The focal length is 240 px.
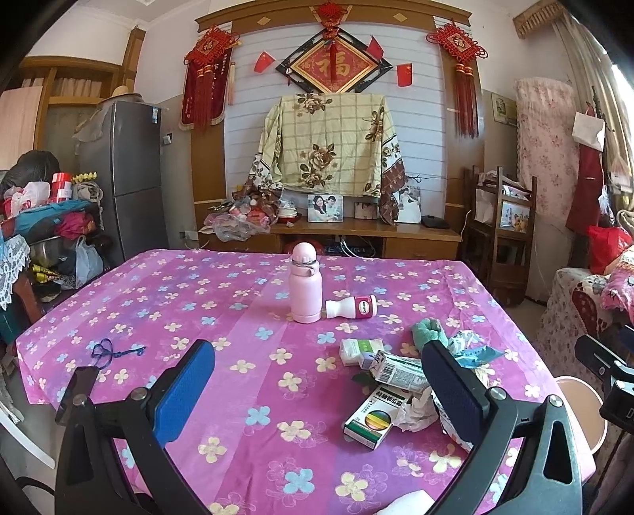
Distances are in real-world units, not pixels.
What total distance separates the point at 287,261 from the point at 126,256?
1297mm

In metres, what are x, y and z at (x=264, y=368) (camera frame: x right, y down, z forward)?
(-0.088, 0.166, 0.391)

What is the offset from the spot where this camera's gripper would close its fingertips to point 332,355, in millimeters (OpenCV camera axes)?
(29, 115, 292)

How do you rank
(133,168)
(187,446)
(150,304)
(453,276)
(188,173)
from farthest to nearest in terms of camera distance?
1. (188,173)
2. (133,168)
3. (453,276)
4. (150,304)
5. (187,446)

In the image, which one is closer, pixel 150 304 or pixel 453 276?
pixel 150 304

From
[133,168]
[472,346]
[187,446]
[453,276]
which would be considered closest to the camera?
[187,446]

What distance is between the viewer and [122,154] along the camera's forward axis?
3.654 feet

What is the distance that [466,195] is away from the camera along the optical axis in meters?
1.56

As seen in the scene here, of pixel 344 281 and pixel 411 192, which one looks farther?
pixel 411 192

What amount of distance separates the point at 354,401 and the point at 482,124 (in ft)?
7.00

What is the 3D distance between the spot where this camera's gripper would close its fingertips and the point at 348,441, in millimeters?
229

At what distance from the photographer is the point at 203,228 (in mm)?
1565

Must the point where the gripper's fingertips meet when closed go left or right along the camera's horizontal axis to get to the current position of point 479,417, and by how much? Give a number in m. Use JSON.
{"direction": "right", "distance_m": 0.052}

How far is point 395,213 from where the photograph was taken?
1.63 m

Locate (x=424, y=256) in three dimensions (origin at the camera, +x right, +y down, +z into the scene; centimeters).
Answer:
(73.4, -10.7, 152.8)

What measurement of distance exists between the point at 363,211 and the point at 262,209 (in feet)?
2.42

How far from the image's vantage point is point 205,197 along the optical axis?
186.3cm

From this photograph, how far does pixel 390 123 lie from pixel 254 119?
1020mm

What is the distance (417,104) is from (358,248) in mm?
1228

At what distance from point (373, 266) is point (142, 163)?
1.78 m

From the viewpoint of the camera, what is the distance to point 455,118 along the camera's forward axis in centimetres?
137.5

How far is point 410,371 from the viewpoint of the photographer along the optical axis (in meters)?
0.29

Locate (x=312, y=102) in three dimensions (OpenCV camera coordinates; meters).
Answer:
(-0.029, -1.184, 1.397)

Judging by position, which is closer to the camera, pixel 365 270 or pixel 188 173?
pixel 365 270

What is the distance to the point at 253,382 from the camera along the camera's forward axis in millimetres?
360

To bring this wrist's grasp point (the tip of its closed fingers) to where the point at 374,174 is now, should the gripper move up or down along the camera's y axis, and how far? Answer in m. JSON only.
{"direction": "up", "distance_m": 0.664}

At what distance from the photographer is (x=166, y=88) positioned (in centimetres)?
147.3
